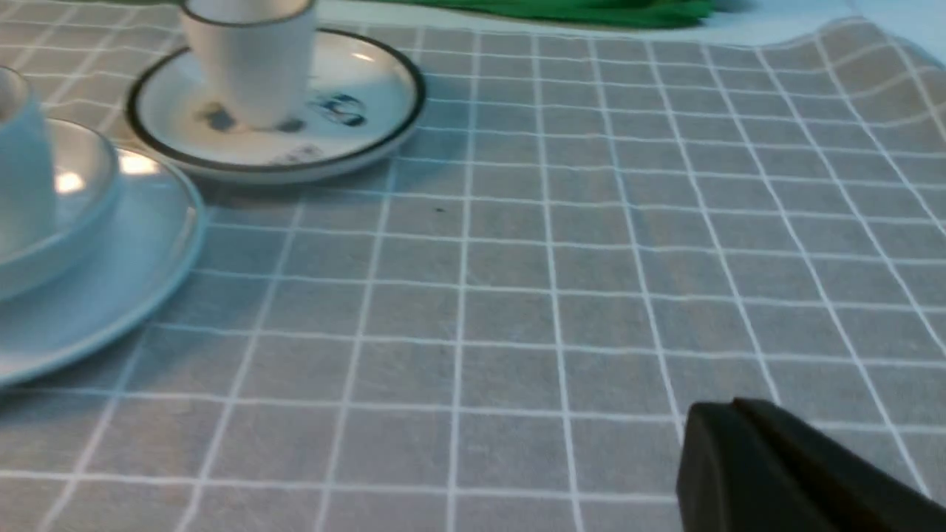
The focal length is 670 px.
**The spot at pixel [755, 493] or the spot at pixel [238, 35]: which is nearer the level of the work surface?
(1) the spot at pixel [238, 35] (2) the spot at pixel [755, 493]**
(1)

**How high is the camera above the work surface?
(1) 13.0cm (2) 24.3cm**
(2)

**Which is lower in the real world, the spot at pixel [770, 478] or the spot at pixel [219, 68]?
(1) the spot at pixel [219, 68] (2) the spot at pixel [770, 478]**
(1)

